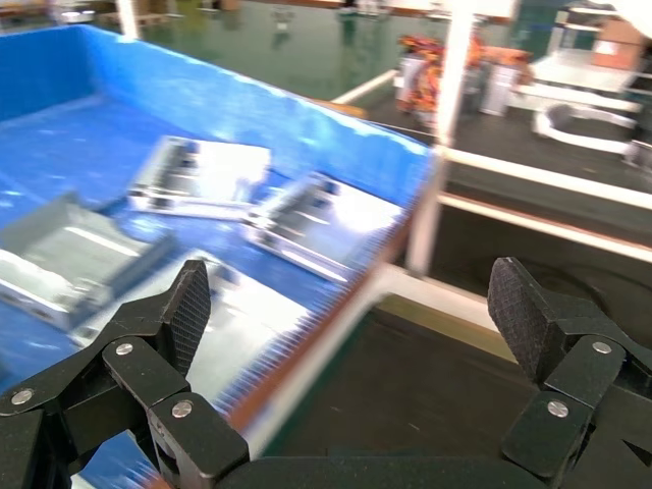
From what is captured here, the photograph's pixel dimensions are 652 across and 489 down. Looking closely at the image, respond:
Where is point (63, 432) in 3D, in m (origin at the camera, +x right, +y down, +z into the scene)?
(-0.057, 0.041, 0.094)

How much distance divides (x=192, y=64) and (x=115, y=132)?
0.119 meters

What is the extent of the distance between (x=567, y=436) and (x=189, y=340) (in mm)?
102

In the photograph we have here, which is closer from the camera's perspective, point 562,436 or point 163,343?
point 562,436

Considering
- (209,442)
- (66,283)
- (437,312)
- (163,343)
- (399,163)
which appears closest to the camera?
(209,442)

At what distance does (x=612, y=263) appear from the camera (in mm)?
1533

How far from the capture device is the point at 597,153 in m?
1.072

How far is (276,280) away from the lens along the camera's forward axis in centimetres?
36.4

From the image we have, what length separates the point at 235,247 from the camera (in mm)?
388

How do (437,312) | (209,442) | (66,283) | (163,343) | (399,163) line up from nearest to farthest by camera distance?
(209,442) → (163,343) → (66,283) → (399,163) → (437,312)

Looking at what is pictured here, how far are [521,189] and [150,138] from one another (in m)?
0.768

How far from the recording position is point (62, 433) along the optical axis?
0.309ft

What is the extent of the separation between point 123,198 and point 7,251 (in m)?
0.112

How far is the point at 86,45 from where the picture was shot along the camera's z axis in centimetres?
55.3

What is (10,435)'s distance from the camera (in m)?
0.080

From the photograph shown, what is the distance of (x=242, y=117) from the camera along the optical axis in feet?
1.646

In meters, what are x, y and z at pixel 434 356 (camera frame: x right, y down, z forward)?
(0.141, 0.145, 0.576)

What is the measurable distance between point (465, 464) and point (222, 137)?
1.660 feet

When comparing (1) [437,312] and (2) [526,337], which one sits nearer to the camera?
(2) [526,337]

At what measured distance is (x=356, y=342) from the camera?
23.57 inches

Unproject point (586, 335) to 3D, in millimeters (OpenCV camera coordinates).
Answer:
(64, 22, 108)

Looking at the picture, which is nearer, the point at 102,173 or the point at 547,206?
the point at 102,173

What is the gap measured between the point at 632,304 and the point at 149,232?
148.4 centimetres
